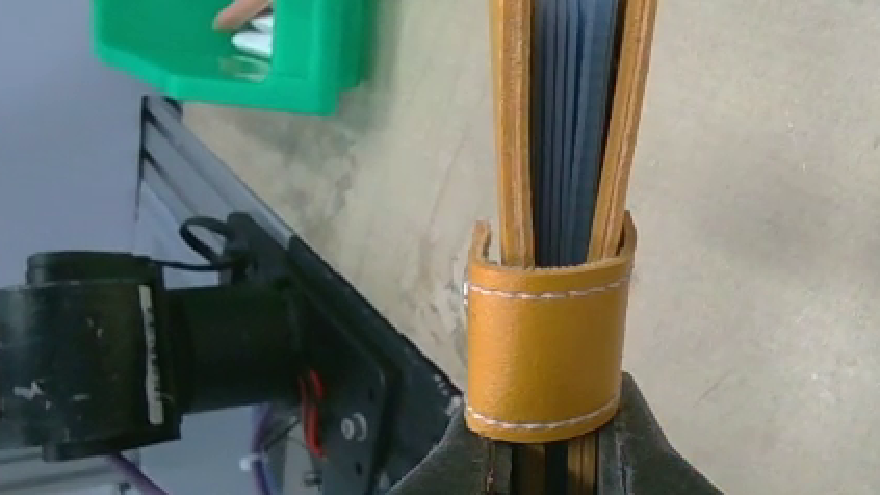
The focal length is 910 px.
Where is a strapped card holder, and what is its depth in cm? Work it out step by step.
Location: (564, 117)
Endpoints: (469, 273), (627, 290)
Span in pixels = √((627 − 469)² + (290 − 273)²) = 159 px
Actual span ≈ 1.9 cm
Distance = focal length × actual span ÷ span in pixels = 910 × 1.9 ÷ 159 = 10.9 cm
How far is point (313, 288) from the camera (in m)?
0.462
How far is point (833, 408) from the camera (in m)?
0.236
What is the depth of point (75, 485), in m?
0.752
